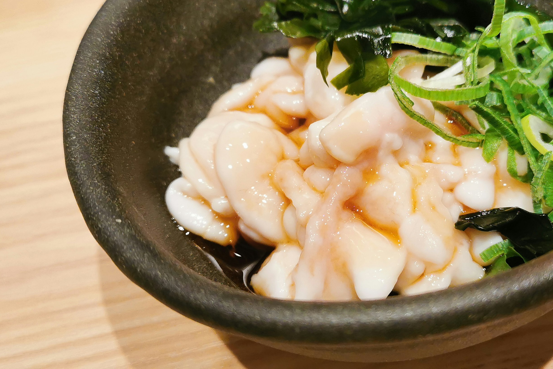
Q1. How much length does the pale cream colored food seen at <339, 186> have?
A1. 2.7 inches.

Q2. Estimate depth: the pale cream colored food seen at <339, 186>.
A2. 4.2 inches.

